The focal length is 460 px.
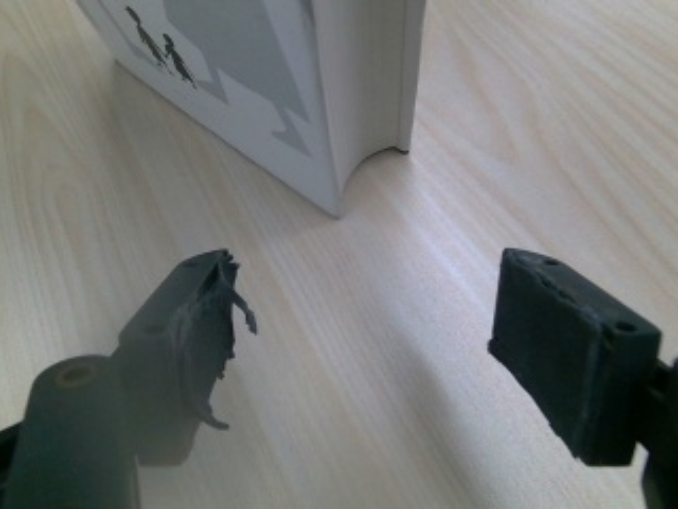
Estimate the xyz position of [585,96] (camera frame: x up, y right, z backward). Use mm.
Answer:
(66, 103, -194)

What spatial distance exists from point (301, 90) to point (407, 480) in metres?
0.12

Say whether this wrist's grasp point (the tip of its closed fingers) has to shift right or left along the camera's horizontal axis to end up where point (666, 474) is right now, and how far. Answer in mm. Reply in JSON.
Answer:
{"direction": "right", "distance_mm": 41}

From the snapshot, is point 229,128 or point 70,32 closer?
point 229,128

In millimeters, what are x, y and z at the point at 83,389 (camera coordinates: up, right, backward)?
(-18, -35, -61)

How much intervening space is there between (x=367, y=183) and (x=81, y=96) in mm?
145

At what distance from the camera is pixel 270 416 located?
15.8 cm

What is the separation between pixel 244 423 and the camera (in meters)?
0.16

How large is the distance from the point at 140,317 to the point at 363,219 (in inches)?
4.62

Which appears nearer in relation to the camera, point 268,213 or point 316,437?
point 316,437

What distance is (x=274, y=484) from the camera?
0.15 meters

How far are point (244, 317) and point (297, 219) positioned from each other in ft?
0.14

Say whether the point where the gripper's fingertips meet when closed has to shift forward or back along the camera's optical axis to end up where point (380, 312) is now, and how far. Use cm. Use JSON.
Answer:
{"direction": "forward", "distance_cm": 5.5}

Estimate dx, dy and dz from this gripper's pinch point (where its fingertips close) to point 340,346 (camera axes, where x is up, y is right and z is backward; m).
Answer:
(-0.026, -0.005, -0.052)

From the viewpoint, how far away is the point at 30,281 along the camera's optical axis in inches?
7.16

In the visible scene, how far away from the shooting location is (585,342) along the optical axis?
75 millimetres

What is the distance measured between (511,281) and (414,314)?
73 millimetres

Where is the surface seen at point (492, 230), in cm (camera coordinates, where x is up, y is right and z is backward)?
(0.9, 5.8, -17.6)

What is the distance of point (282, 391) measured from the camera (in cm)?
16.0

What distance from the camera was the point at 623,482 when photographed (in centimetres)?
14.2

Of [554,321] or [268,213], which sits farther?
[268,213]

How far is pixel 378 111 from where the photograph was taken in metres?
0.17

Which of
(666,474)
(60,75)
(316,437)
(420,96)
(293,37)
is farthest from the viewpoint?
(60,75)

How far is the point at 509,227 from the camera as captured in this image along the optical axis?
6.94 inches

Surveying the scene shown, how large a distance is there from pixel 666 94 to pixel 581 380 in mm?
172

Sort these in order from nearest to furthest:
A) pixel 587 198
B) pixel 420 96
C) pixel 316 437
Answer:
pixel 316 437 < pixel 587 198 < pixel 420 96

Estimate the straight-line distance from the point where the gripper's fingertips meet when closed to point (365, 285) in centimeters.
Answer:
6.0
